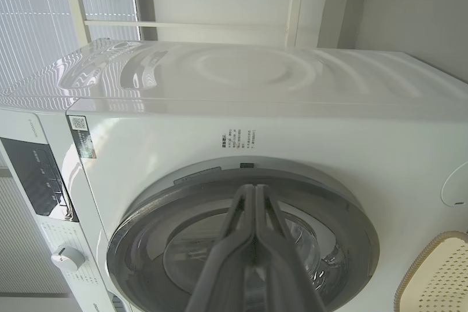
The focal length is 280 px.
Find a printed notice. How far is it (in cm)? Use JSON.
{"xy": [238, 138], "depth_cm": 38.9}
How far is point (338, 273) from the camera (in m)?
0.506
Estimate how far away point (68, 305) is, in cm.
163.1
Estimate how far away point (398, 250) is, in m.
0.531
